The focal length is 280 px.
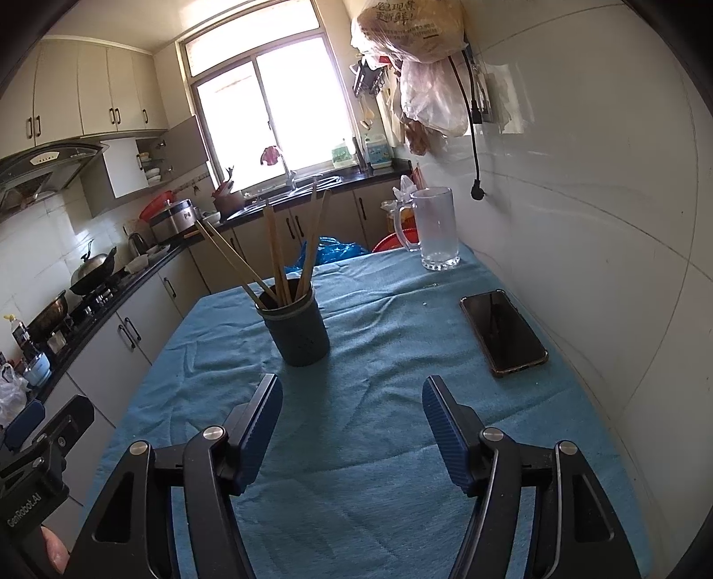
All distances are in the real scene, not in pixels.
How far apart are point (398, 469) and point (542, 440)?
0.482 feet

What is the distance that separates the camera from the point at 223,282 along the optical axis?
1656 mm

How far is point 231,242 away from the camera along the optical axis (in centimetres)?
151.5

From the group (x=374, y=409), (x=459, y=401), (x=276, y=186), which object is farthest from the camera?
(x=276, y=186)

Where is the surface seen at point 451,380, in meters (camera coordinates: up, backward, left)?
(-0.085, -0.299, -0.118)

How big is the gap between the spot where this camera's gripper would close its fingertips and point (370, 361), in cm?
23.4

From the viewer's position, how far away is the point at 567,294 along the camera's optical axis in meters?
0.39

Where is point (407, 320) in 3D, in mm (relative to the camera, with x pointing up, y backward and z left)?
(-19, -410, -87)

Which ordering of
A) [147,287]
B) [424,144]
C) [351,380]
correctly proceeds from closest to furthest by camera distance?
[351,380], [424,144], [147,287]

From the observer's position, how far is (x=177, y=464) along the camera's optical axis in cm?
6.1

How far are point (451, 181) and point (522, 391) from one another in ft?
2.63

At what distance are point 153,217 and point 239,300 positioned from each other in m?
1.37

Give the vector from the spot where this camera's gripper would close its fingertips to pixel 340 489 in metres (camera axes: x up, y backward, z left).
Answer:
(-0.136, -0.090, 0.011)

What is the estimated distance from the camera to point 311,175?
185.6cm

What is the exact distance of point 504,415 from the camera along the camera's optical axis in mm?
237

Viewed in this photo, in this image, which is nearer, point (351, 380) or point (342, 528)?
point (342, 528)

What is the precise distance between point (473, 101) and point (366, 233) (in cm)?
109.6

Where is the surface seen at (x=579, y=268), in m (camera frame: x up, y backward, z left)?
(0.066, -0.335, -0.383)

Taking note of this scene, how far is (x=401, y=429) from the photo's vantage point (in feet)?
0.86

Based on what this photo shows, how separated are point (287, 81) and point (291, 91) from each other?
3.98 inches

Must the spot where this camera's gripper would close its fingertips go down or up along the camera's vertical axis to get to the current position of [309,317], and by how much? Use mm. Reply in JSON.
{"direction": "up", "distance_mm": 24}

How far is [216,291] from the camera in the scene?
5.548 feet

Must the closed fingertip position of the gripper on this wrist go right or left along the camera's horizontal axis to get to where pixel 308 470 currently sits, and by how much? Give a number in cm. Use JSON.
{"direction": "left", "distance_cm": 4.5}

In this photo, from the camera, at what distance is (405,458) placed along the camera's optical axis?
9.15 inches

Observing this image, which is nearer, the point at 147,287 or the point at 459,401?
the point at 459,401

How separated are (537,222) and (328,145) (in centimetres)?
178.8
